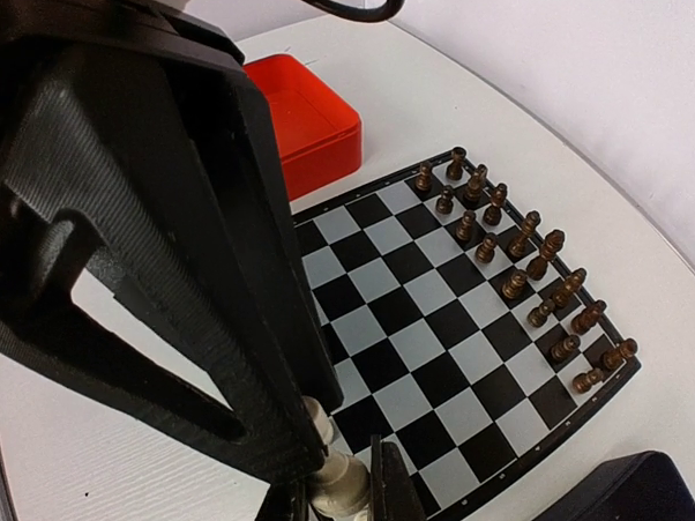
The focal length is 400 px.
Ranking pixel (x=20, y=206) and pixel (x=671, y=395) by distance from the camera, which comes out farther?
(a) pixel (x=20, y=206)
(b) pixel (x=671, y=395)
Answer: (b)
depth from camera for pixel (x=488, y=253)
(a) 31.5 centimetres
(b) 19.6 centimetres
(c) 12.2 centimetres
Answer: (a)
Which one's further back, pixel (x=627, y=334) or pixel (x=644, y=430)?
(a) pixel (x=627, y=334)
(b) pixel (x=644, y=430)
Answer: (a)
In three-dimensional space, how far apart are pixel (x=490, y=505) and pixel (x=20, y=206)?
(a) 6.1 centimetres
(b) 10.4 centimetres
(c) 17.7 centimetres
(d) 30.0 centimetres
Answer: (d)
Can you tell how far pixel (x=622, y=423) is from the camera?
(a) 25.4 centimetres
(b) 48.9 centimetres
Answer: (a)
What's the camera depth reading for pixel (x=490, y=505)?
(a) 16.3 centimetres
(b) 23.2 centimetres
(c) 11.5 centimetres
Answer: (b)
